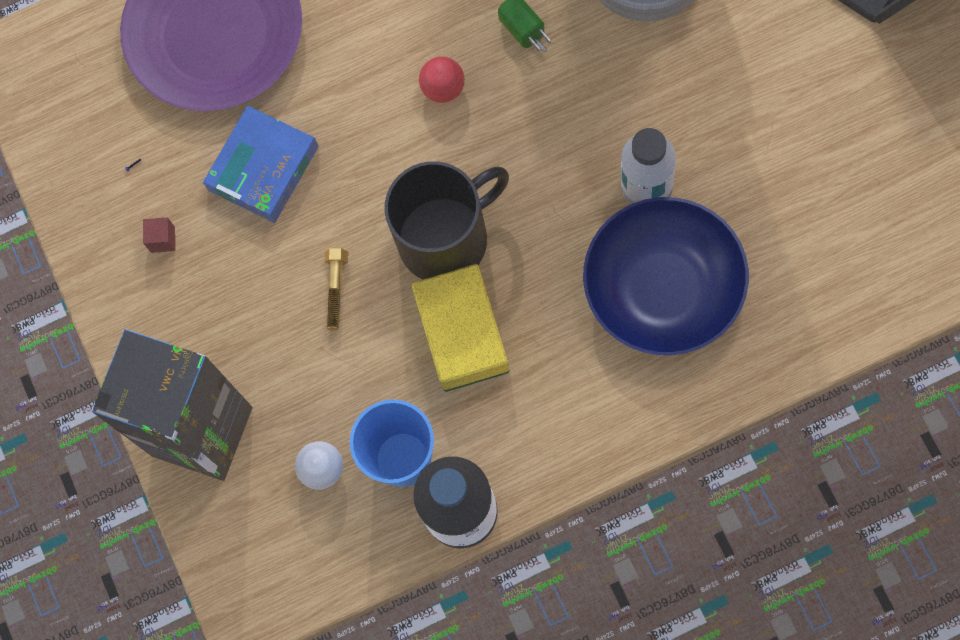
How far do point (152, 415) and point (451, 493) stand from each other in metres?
0.249

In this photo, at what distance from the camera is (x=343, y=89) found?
1.711 m

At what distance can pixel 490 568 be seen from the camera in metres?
2.451

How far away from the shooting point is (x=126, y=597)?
2.477m

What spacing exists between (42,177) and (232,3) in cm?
24.8

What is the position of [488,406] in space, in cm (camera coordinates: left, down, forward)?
(-0.8, 7.8, 162.0)

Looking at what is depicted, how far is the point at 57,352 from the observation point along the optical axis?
101.41 inches

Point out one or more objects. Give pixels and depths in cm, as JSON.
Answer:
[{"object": "bottle", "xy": [455, 502], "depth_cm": 146.4}, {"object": "ball", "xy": [318, 465], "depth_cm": 157.4}]

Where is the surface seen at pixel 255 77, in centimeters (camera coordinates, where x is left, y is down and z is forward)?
(21.4, -23.1, 170.7)

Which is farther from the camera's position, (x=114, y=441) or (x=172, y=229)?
(x=114, y=441)

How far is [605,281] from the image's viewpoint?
5.348 feet

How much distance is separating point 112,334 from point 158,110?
0.733 feet

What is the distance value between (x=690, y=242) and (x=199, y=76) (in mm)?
496

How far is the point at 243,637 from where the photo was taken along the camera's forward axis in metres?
1.583

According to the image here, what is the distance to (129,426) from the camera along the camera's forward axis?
1451 millimetres

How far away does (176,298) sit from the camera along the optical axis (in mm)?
1669

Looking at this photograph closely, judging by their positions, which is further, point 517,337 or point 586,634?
point 586,634
